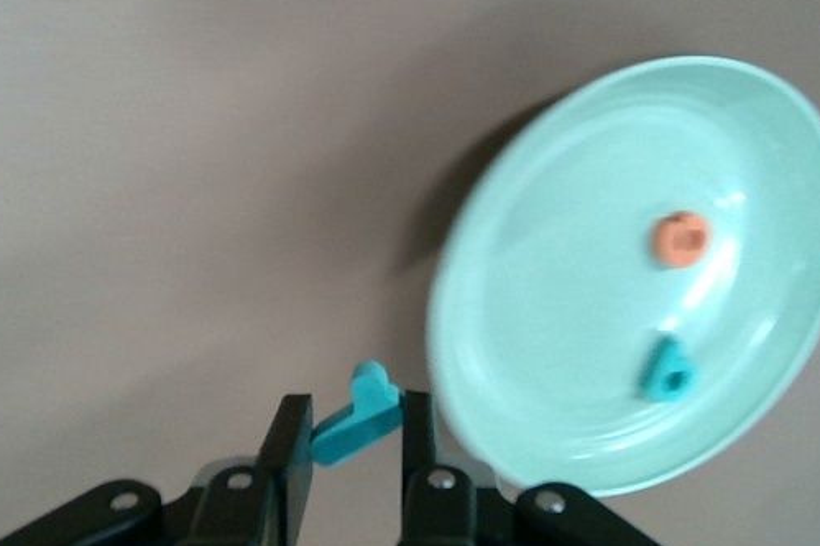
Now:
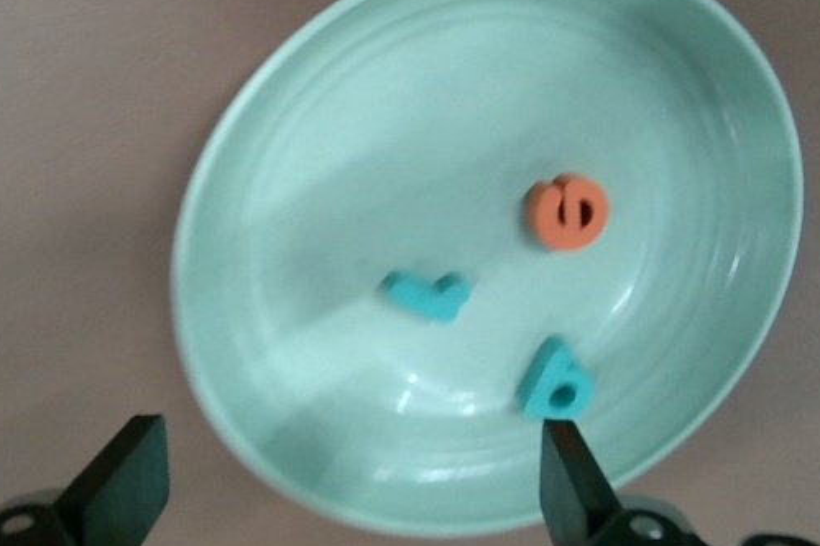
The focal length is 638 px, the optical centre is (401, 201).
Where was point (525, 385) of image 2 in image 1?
[643, 375]
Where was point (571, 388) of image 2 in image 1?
[679, 375]
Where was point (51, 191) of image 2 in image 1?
[315, 245]
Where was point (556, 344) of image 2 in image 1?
[667, 342]
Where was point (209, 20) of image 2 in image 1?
[441, 112]
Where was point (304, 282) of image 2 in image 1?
[497, 304]
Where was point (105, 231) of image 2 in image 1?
[350, 273]
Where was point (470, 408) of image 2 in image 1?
[605, 397]
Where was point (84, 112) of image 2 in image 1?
[346, 183]
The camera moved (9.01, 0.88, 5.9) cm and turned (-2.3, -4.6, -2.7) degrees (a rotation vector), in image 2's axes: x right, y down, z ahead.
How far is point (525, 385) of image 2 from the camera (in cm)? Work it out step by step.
Same point in image 1: (643, 375)
Lens distortion: small
Corrected for the turn = (643, 375) rotated by (2.3, 4.6, 2.7) degrees = (692, 366)
Disparity in x = 692 - 525 = 167 px
Pixels from centre = 692 - 401 = 291 px
Depth = (focal length * move right - pixels from centre * move ahead) / disparity = (638 * 9.01 - 291 * 5.9) / 167 = (5748.38 - 1716.9) / 167 = 4031.48 / 167 = 24.1 cm
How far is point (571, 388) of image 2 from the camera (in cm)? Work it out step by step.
Same point in image 1: (679, 375)
Lens distortion: small
Corrected for the turn = (679, 375) rotated by (2.3, 4.6, 2.7) degrees = (731, 368)
Disparity in x = 731 - 571 = 160 px
Pixels from centre = 731 - 401 = 330 px
Depth = (focal length * move right - pixels from centre * move ahead) / disparity = (638 * 9.01 - 330 * 5.9) / 160 = (5748.38 - 1947) / 160 = 3801.38 / 160 = 23.8 cm
